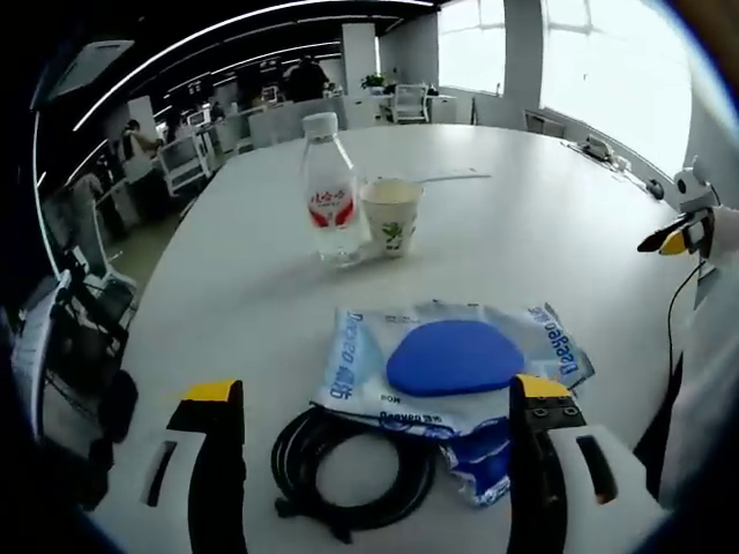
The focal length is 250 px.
**Compute the norm of the vector from the point at (390, 313) to the point at (456, 418). (in metres)**
They're about 0.117 metres apart.

**how far the point at (442, 72) from the point at (437, 375)
(in metres)**
About 4.670 metres.

**Distance, the point at (258, 264) to the point at (303, 321)? (in metres)**
Approximately 0.126 metres.

